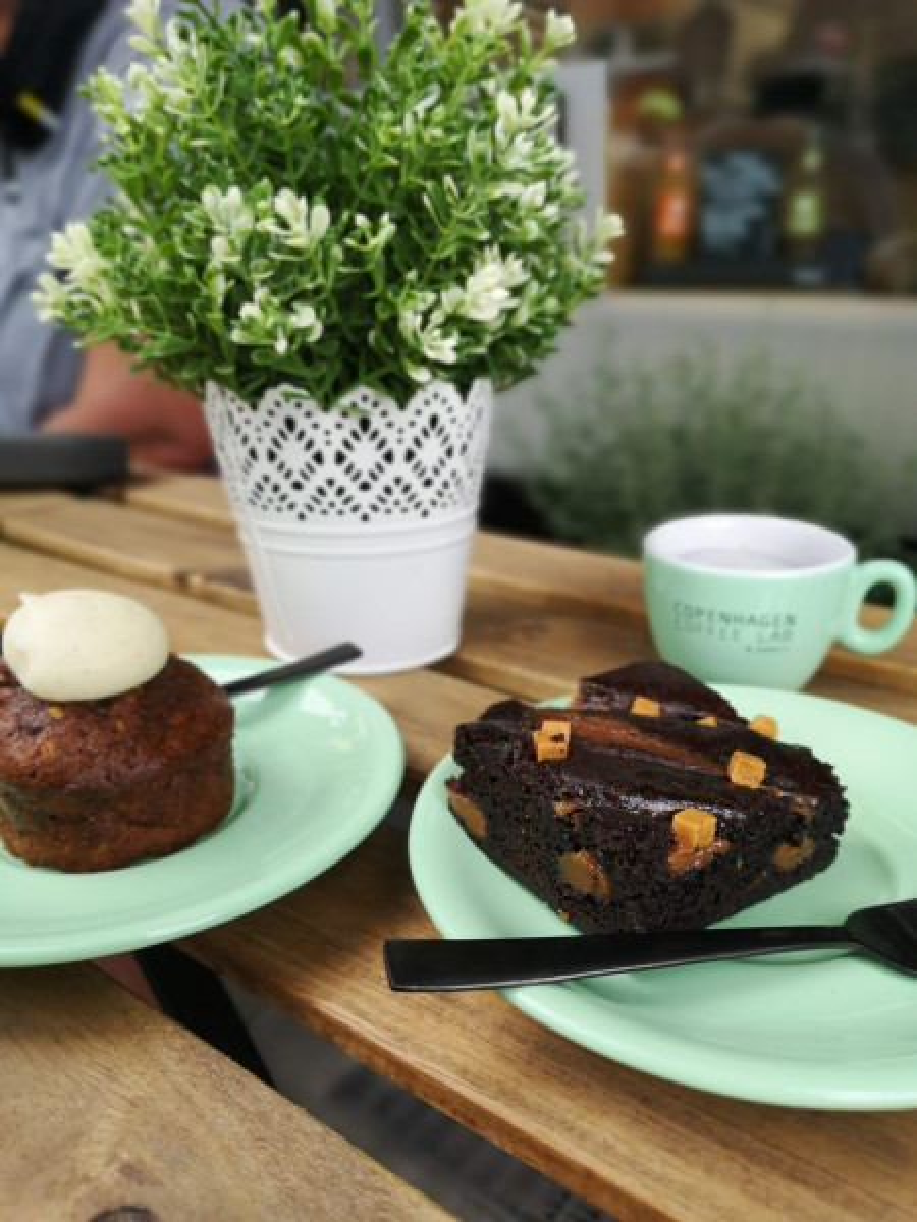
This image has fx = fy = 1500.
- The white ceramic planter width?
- 0.125 meters
